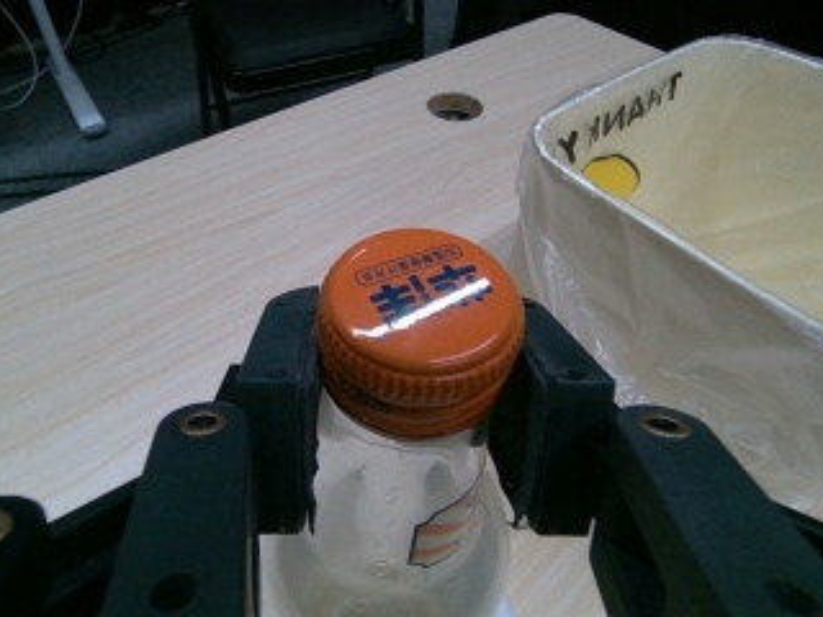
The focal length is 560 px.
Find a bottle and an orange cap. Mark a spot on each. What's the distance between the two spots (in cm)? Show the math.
Bottle: at (397, 554), depth ≈ 9.8 cm
Orange cap: at (420, 317), depth ≈ 8.2 cm
Gap across the image ≈ 4.2 cm
Depth gap = 9.8 - 8.2 = 1.6 cm
Distance = √(gap across the image² + depth gap²) = √(4.2² + 1.6²) = 4.5 cm
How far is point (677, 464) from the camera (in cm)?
6.4
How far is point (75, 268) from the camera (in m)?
0.368
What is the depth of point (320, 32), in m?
1.068
